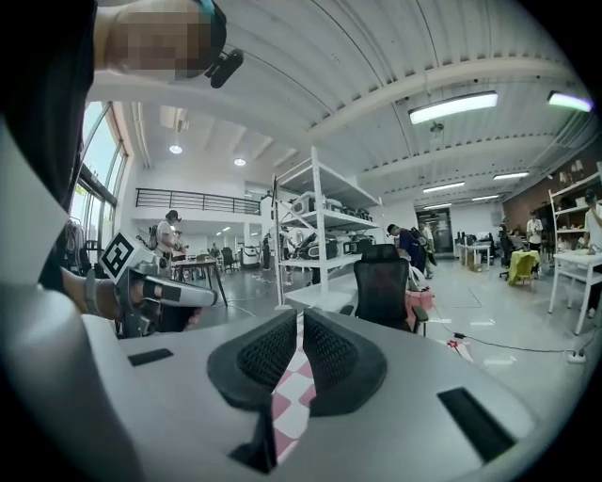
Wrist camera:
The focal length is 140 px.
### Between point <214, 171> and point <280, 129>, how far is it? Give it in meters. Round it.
6.16 m

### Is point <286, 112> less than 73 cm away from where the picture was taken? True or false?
false

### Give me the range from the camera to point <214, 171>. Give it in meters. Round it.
5.95 m

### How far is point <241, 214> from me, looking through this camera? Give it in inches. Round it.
273 in

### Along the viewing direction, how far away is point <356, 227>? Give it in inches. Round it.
86 in

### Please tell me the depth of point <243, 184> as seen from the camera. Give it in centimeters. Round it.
706 cm

